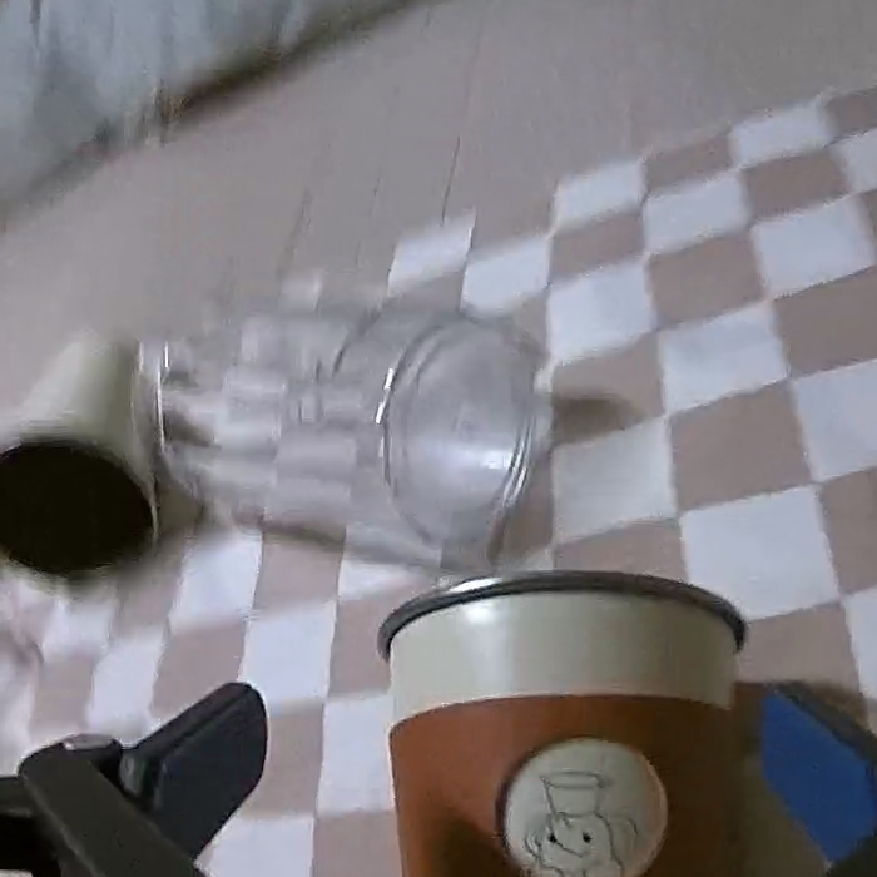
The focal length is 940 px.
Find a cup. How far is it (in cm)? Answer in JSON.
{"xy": [561, 712], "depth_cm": 14.7}
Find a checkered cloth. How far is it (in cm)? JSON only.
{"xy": [875, 378], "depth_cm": 26.7}
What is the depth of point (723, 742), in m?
0.159
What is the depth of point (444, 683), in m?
0.155
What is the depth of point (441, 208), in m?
0.593
